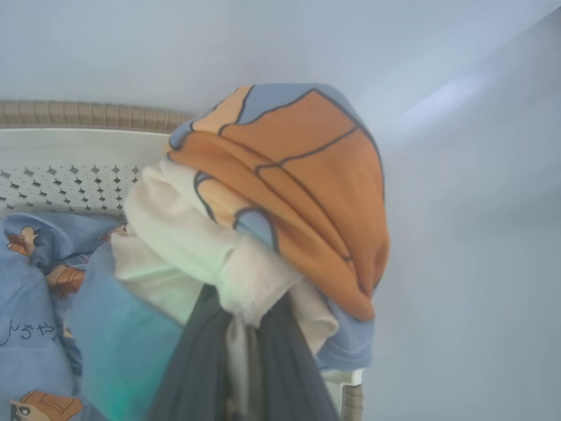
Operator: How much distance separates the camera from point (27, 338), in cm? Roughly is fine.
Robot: I'd say 17 cm.
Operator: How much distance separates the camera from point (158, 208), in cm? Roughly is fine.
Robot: I'd say 8 cm.
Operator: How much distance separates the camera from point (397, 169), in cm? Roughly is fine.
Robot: I'd say 44 cm.
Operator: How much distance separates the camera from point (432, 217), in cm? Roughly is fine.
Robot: I'd say 44 cm.
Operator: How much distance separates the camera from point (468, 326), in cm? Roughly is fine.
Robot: I'd say 41 cm.
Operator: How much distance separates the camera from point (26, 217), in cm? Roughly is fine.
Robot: I'd say 18 cm.
